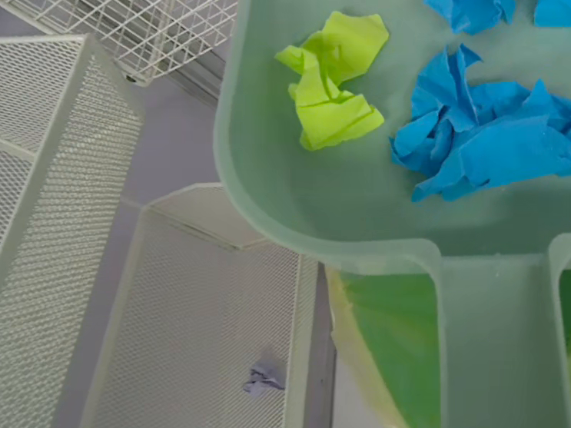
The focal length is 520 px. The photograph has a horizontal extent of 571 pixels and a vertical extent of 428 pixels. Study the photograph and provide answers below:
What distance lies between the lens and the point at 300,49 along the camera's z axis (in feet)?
0.568

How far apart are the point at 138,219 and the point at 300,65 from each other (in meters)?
0.316

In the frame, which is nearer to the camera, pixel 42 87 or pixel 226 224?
pixel 42 87

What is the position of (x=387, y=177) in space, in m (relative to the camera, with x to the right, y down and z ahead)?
(0.032, -0.011, 0.162)

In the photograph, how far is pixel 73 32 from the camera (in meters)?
0.320

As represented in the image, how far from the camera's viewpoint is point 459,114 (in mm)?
152

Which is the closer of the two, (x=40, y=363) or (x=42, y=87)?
(x=40, y=363)

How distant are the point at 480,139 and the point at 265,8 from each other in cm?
8.4

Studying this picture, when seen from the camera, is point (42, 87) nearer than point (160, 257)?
Yes

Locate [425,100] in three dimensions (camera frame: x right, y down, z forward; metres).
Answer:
(0.044, -0.034, 0.160)

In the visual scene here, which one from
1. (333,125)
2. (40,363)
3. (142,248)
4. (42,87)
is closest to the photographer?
(333,125)

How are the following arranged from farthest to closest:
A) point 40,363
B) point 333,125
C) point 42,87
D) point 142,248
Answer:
point 142,248
point 42,87
point 40,363
point 333,125

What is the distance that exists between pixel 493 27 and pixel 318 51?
0.201 ft

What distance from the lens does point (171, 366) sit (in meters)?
0.459

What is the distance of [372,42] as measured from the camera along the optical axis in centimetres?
17.2

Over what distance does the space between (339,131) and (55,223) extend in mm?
169

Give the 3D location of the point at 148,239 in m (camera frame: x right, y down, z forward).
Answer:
(-0.100, 0.017, 0.473)

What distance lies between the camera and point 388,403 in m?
0.209

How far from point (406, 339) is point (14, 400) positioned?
165 mm

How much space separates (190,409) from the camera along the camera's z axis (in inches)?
18.17

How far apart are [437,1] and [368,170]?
0.062 m

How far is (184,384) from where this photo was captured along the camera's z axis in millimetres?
463

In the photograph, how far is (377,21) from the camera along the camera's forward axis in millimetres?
175
